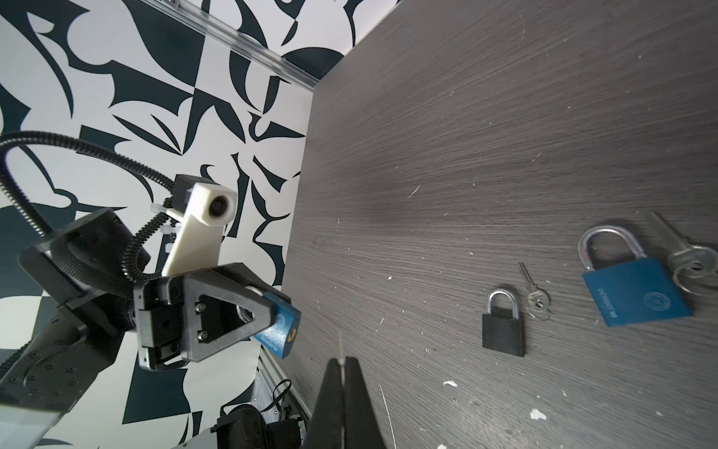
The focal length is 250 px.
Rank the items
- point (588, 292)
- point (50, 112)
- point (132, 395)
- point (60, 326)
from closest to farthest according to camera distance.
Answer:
point (588, 292)
point (60, 326)
point (50, 112)
point (132, 395)

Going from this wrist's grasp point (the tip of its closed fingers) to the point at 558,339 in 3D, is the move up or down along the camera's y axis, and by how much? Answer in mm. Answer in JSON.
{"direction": "down", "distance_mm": 31}

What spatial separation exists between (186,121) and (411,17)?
1.799 feet

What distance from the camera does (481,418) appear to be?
0.230 meters

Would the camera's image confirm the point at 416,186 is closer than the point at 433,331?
No

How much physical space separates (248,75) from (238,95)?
67 millimetres

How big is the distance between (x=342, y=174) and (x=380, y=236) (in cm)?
18.5

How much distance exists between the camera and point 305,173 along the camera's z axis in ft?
2.243

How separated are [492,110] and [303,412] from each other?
1.794 feet

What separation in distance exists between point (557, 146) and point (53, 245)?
41.9 cm

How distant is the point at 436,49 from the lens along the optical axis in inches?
14.16

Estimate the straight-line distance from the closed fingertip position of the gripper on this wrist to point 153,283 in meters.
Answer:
0.181

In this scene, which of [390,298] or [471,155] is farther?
[390,298]

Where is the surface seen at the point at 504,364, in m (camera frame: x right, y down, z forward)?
(0.144, 0.113, 0.222)

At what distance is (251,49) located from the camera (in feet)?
2.237

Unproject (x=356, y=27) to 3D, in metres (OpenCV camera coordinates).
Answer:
(0.032, -0.428, 0.572)

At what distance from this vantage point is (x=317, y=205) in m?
0.591

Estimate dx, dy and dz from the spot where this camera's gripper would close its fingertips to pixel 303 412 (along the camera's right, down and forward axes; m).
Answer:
(-0.073, 0.278, 0.385)

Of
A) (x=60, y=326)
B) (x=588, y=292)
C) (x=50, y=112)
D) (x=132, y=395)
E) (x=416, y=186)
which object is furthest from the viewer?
(x=132, y=395)

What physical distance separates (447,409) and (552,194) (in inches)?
8.59

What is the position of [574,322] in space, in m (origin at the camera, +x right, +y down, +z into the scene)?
(0.176, 0.067, 0.190)

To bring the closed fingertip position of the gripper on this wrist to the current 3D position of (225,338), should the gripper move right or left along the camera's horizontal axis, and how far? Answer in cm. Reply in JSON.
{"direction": "left", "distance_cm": 9.1}

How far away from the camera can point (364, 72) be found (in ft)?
1.691

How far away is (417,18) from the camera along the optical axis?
0.405 meters

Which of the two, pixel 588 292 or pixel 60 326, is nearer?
pixel 588 292

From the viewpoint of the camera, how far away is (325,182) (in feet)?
1.900

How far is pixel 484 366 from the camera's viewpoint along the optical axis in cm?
23.6
